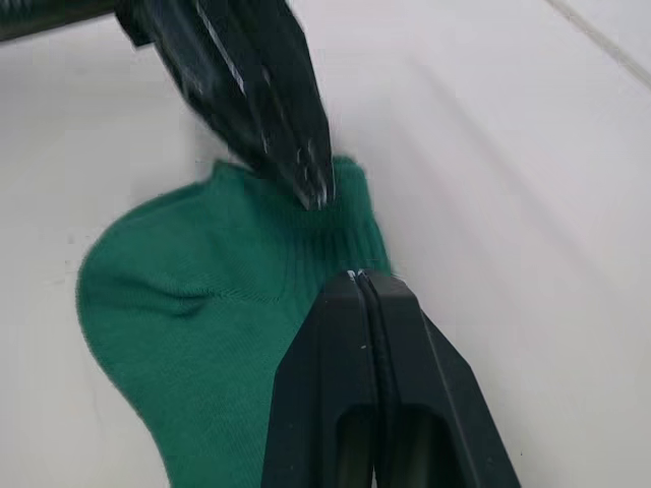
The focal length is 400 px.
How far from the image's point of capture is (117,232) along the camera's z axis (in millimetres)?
151

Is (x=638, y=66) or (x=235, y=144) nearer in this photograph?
(x=235, y=144)

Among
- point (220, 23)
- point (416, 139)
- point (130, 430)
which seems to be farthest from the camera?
point (416, 139)

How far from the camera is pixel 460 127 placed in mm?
207

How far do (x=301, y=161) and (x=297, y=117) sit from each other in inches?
0.43

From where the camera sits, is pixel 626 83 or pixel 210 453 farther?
pixel 626 83

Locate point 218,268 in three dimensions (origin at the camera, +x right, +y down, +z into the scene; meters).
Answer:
(-0.036, 0.009, 0.135)

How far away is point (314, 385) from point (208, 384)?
0.223 feet

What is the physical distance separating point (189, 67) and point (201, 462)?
4.07 inches

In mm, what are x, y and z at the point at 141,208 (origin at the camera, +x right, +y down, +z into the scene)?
(-77, -14, 166)

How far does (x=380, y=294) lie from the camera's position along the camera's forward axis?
7.5cm

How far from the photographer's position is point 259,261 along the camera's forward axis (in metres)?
0.136

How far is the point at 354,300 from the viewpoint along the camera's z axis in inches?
2.94

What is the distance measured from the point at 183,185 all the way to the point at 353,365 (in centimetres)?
14.3

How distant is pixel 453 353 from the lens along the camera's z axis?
68 millimetres

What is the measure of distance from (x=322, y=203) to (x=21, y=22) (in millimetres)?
105

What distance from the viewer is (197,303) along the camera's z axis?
0.424 ft

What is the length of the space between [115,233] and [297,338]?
111mm

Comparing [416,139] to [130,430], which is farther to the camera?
[416,139]

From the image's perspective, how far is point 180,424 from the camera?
0.371ft

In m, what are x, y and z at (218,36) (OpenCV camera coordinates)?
(-0.025, -0.049, 0.094)

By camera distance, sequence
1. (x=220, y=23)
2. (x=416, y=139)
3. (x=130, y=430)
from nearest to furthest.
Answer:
(x=220, y=23), (x=130, y=430), (x=416, y=139)

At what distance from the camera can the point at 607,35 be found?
0.863 ft
